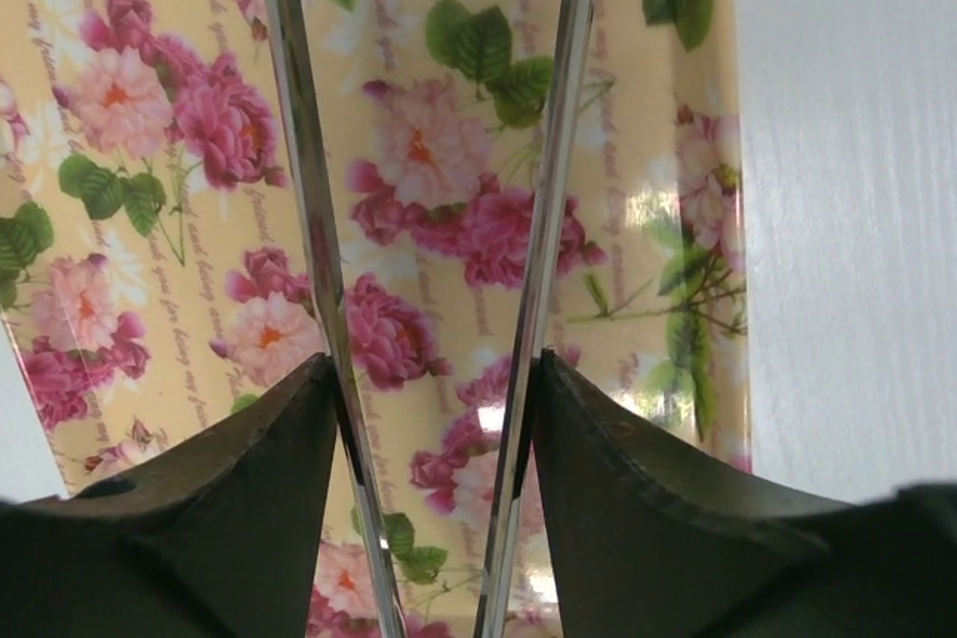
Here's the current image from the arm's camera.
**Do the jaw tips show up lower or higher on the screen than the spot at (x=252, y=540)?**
In the camera image, the jaw tips appear higher than the spot at (x=252, y=540).

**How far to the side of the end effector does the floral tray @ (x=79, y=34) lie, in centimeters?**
Maybe 9.9 cm left.

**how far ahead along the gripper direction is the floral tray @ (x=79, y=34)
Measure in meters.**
Around 0.086 m forward.

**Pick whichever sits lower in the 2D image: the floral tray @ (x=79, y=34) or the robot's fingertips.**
The robot's fingertips are lower in the 2D image.

